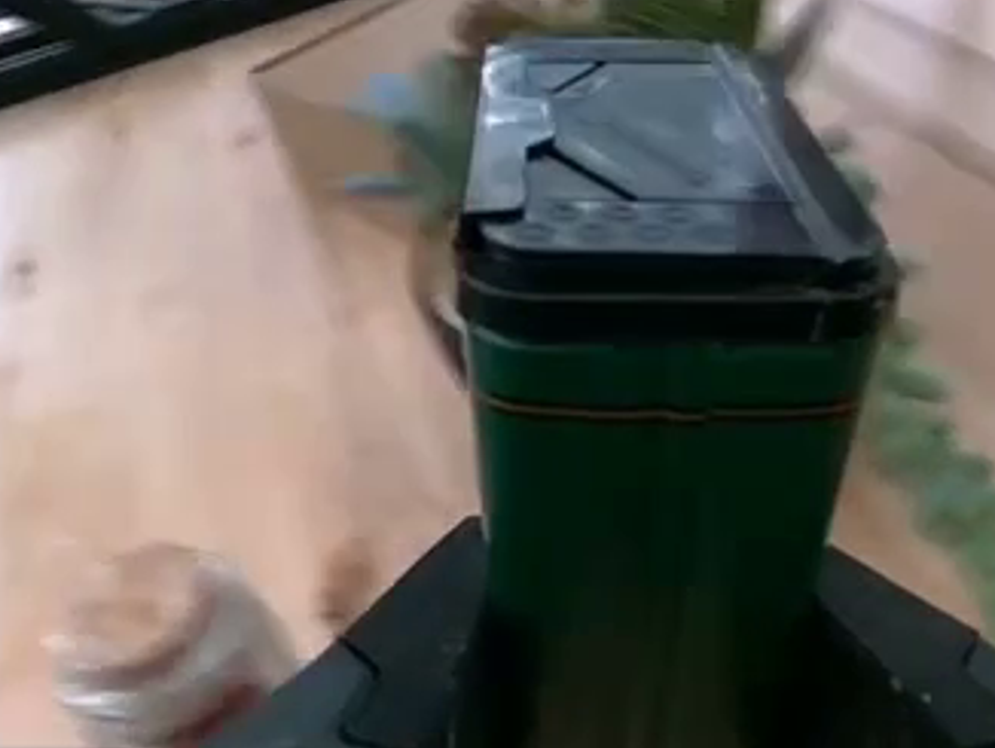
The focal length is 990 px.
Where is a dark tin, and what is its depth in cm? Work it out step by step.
Position in the image: (654, 435)
Edge pixels: (483, 494), (834, 494)
Span in pixels = 834 - 483 = 351 px
Real span ~ 2.6 cm
Distance = focal length * real span / span in pixels = 990 * 2.6 / 351 = 7.3 cm
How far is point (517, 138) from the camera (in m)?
0.081
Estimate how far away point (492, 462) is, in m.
0.074
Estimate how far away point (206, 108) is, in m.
0.514
